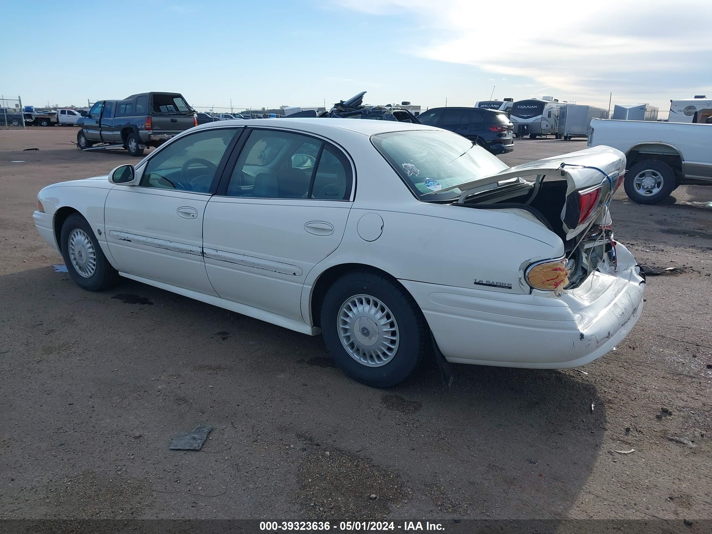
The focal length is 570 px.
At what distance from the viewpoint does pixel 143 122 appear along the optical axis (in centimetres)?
1817

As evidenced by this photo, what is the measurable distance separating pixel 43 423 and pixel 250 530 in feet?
4.94

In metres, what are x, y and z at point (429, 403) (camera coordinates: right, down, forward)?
(0.44, 0.81, 3.40)

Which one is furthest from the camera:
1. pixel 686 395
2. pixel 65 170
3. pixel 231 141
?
pixel 65 170

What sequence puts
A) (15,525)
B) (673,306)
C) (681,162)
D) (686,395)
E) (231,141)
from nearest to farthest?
(15,525) < (686,395) < (231,141) < (673,306) < (681,162)

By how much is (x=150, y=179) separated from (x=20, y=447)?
2321 millimetres

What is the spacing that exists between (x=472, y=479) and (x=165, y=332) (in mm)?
2669

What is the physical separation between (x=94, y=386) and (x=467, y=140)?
10.7 feet

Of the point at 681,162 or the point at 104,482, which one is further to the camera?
the point at 681,162

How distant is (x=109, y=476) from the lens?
8.90 feet

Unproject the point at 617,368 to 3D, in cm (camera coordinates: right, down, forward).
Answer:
(176, 69, 386)

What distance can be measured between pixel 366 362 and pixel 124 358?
171cm

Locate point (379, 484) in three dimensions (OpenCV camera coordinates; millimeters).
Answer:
(109, 1013, 2666)

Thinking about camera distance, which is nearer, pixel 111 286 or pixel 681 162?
pixel 111 286

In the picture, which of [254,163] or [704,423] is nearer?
[704,423]

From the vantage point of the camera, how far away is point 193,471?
275 centimetres

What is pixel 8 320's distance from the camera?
4.57 meters

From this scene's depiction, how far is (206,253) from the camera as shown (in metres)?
4.08

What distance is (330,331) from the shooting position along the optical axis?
3.62 metres

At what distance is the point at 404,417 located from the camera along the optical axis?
3.25 meters

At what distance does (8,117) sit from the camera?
39.6 m

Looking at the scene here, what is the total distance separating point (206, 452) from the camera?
9.54 ft

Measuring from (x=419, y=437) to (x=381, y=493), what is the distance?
1.69 ft
